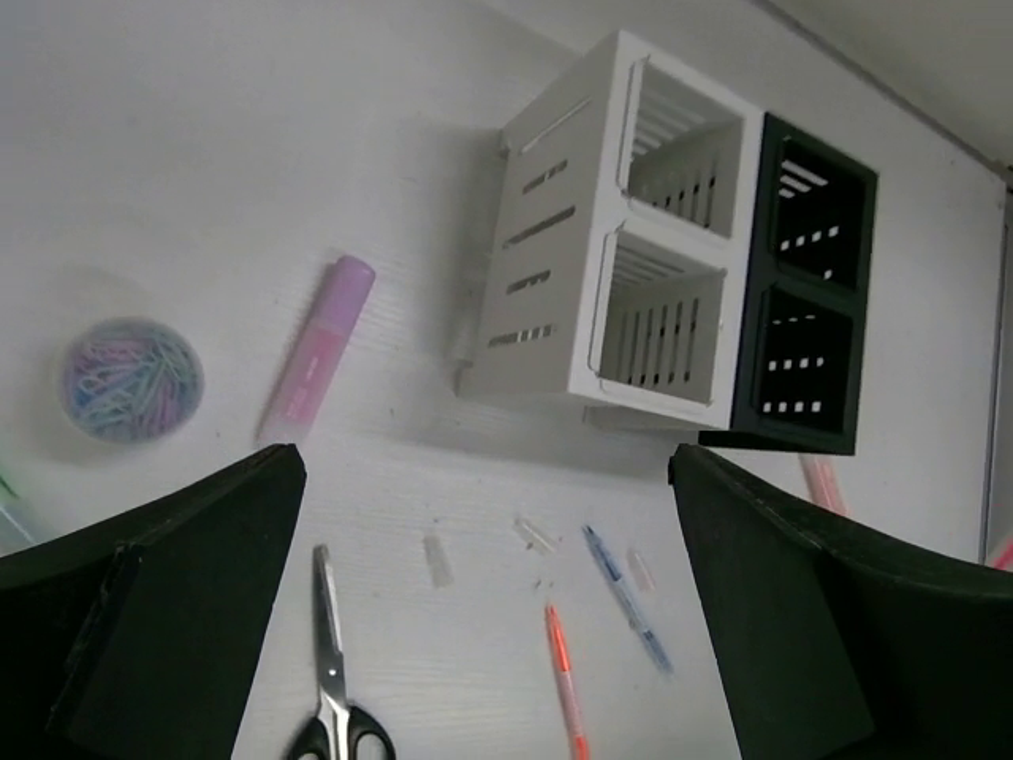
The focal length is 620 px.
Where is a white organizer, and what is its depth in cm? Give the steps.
Position in the image: (670, 162)
Edges: (500, 208), (748, 250)
Apparent span = sqrt((748 - 500)^2 + (250 - 208)^2) = 252 px
Physical span: about 15.0 cm
Distance = focal length * physical span / apparent span = 620 * 15.0 / 252 = 36.9 cm
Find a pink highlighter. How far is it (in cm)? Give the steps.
Position in the image: (325, 336)
Edges: (296, 347), (337, 364)
Apparent span = sqrt((337 - 296)^2 + (364 - 347)^2) = 44 px
Physical span: about 2.4 cm
Distance = focal length * physical span / apparent span = 620 * 2.4 / 44 = 33.8 cm
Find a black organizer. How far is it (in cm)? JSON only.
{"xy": [808, 284], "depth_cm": 36.5}
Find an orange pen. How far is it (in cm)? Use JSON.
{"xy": [557, 642], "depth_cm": 42.3}
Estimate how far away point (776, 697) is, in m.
0.094
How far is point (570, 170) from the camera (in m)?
0.324
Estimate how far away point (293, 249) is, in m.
0.357
